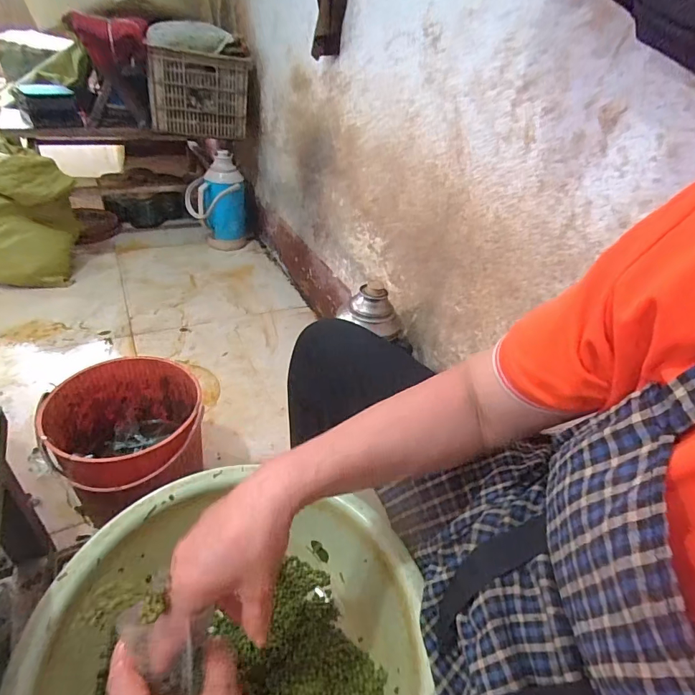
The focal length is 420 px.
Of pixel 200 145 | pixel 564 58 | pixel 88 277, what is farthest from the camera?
pixel 200 145

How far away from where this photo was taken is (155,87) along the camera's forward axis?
149.9 centimetres

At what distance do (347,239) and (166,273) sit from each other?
2.965 ft

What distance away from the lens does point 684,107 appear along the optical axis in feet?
1.596

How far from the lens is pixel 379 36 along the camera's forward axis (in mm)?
964

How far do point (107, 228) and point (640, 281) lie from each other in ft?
7.923

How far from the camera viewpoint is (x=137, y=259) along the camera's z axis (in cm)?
173.5

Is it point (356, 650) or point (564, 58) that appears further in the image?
point (564, 58)

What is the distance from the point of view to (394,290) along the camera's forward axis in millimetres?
1086

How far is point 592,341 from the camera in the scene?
256mm

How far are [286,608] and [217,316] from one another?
1.149 metres

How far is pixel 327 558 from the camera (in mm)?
562

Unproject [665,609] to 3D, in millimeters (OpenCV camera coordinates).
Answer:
(126, 103, 169)

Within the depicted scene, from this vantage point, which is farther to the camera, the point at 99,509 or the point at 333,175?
the point at 333,175

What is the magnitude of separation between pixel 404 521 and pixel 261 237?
5.496 feet

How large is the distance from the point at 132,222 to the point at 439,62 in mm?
1844

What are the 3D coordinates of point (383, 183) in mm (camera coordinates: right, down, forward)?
(88, -411, 1054)

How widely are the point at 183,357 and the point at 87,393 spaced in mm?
455

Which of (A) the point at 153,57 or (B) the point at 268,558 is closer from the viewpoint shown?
(B) the point at 268,558

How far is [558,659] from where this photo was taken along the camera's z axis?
0.979 ft

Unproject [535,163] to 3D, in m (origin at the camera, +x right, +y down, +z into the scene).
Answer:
(0.290, -0.285, 0.657)

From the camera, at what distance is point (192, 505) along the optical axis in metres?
0.514

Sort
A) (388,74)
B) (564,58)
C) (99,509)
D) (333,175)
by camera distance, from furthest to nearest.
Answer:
(333,175)
(388,74)
(99,509)
(564,58)
